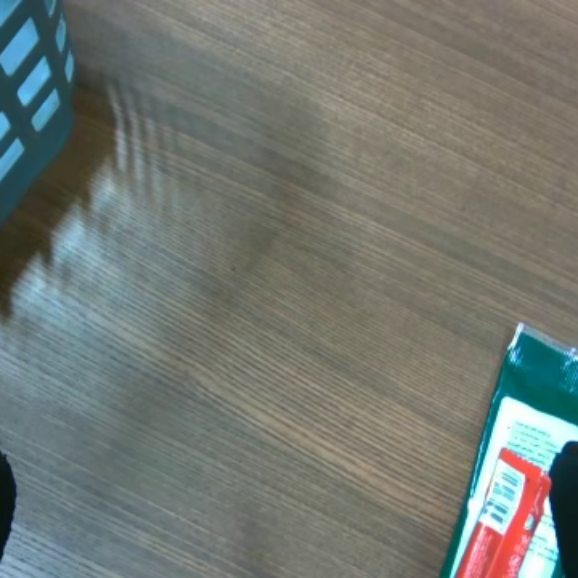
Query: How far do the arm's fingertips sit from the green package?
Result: 257 millimeters
